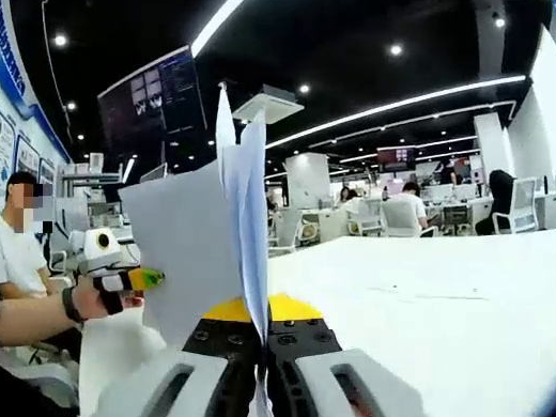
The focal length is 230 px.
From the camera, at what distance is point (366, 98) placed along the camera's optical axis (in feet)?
12.006

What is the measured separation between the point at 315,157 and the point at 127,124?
505.6cm

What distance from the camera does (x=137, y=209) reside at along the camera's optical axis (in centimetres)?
25.3

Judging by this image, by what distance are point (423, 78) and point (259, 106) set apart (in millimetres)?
2905

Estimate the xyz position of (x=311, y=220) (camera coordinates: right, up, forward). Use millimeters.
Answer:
(606, -223, 4019)

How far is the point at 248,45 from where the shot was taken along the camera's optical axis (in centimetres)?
223.6

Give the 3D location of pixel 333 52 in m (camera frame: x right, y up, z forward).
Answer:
(0.789, 2.072, 2.438)

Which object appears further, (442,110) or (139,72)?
(442,110)

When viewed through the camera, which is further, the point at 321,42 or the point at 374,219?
the point at 374,219

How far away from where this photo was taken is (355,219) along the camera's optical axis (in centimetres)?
364.8

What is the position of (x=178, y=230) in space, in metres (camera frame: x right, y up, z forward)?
(-0.116, -0.027, 0.244)

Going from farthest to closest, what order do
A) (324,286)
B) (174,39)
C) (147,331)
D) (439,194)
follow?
(439,194), (174,39), (324,286), (147,331)

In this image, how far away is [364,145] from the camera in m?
5.564

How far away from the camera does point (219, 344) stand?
71mm

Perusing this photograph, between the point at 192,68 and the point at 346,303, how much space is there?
87.4 cm

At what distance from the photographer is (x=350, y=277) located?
1.883 feet

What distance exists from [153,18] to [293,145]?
171.97 inches

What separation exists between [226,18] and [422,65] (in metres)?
2.963

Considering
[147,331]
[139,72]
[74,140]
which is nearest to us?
[147,331]

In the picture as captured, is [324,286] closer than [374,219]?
Yes

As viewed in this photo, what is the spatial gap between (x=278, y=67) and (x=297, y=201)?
325.3cm

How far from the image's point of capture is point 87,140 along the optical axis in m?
3.572

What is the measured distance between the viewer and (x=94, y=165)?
3464 mm
